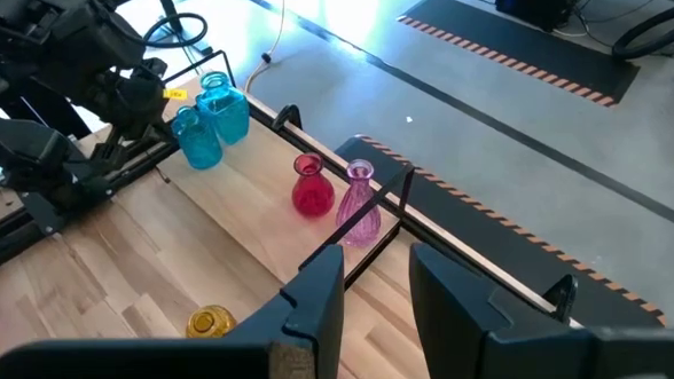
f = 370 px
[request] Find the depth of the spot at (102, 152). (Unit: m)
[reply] ~0.51 meters.
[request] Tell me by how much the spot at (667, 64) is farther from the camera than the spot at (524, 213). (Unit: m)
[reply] ~0.60 meters.
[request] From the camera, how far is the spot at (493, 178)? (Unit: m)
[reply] ~1.78 meters.
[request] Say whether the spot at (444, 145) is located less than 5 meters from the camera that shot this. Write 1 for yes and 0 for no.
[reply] 1
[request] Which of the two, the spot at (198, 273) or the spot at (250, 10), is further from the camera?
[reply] The spot at (250, 10).
